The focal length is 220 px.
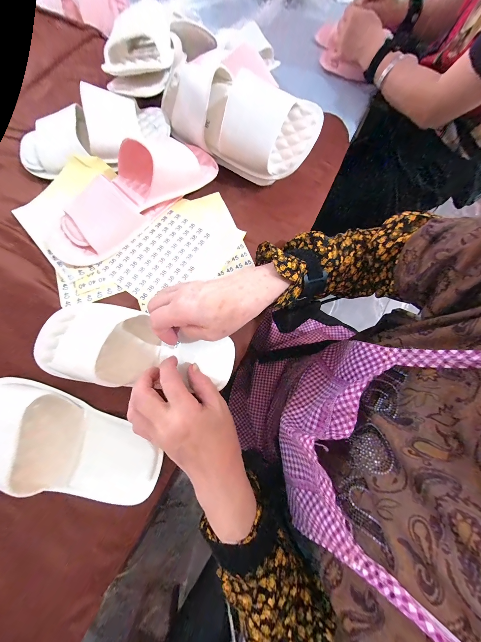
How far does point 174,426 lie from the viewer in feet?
0.645

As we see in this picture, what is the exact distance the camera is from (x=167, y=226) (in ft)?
1.069

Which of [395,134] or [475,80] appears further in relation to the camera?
[395,134]

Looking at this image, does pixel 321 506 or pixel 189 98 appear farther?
pixel 189 98

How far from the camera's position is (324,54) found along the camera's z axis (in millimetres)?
601

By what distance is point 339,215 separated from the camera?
87.8 cm

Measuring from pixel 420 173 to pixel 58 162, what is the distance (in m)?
0.876

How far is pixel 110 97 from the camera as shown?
1.071 ft

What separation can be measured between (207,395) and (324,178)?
0.383m

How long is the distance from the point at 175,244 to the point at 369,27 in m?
0.721

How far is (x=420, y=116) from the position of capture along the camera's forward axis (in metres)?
0.517

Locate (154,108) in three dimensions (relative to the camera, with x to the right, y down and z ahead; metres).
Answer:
(-0.145, -0.355, 0.365)

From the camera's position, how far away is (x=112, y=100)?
32.8 cm

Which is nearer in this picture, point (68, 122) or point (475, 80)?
point (68, 122)

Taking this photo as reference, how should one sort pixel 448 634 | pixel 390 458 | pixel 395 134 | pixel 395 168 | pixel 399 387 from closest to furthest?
pixel 448 634, pixel 390 458, pixel 399 387, pixel 395 134, pixel 395 168

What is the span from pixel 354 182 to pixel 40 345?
0.939 meters

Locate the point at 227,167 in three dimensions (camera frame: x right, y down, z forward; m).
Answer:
(-0.020, -0.248, 0.352)

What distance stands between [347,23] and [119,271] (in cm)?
80.1

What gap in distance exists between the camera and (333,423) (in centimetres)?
22.8

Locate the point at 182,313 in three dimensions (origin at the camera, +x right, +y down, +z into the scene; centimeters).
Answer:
(-5.6, -0.8, 20.9)

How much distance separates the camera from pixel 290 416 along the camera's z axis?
26.7 cm

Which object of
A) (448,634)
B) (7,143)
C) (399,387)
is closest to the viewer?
(448,634)

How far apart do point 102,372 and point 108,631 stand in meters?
1.019
